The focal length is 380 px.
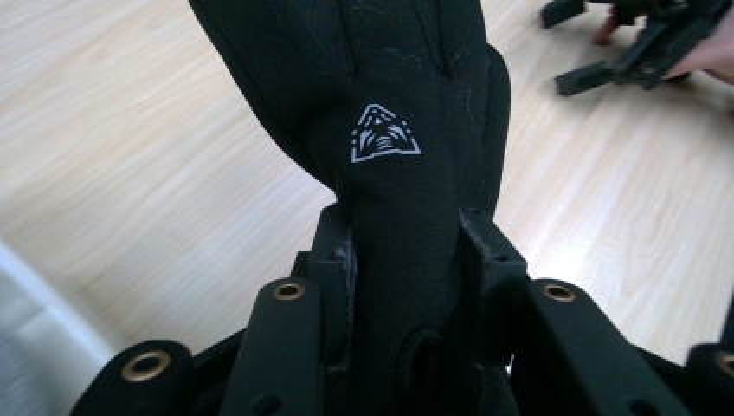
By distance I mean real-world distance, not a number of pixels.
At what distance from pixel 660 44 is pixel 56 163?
1.486 ft

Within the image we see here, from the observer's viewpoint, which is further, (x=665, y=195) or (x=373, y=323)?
(x=665, y=195)

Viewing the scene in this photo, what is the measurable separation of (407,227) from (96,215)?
23.6 cm

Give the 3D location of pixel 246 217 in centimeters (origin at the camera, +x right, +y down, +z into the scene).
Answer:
(-8.1, 0.6, 25.2)

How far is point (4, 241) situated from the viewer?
0.727ft

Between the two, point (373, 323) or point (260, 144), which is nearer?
point (373, 323)

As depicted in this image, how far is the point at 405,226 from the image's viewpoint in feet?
0.287

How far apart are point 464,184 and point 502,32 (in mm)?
330

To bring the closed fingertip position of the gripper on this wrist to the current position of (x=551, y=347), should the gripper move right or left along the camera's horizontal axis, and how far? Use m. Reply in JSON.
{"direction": "right", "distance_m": 0.021}

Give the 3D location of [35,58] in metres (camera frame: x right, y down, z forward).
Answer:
(-0.246, -0.111, 0.276)

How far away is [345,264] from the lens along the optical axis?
0.257 ft

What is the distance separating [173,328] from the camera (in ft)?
0.715

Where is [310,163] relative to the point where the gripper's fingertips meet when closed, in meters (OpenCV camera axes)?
(-0.027, -0.021, 0.000)

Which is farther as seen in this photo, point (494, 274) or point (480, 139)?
point (480, 139)

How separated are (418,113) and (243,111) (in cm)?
22.3

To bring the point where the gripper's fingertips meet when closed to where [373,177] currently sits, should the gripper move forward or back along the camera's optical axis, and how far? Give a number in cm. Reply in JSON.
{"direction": "back", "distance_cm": 2.3}

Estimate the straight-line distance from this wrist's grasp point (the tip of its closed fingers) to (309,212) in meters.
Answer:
0.155

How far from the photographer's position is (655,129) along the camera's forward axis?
347 mm

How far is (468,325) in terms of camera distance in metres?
0.086

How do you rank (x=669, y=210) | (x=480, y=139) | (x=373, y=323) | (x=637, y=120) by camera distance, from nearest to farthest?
(x=373, y=323) < (x=480, y=139) < (x=669, y=210) < (x=637, y=120)

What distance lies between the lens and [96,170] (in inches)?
9.81

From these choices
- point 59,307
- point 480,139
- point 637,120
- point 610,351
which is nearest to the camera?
point 610,351

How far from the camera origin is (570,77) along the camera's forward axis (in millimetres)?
323

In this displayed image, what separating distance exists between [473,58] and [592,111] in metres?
0.288

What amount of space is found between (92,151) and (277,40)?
0.230 meters

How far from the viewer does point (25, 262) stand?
0.217 m

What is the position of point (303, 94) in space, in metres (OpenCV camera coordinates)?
(-0.016, -0.029, 0.097)
